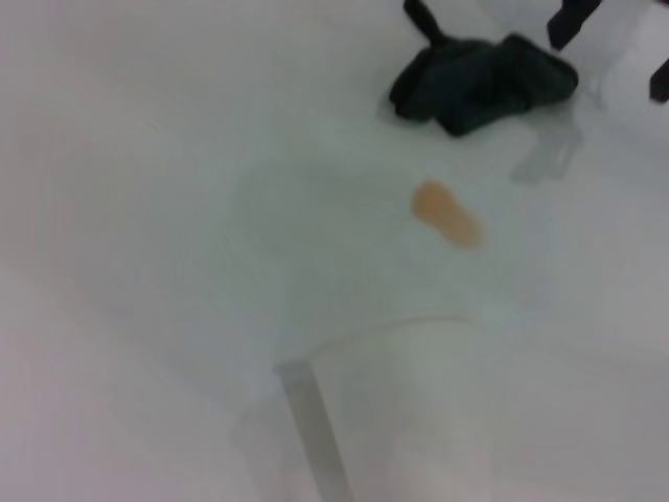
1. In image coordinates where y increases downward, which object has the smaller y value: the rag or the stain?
The rag
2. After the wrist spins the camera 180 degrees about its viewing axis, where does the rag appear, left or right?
Left
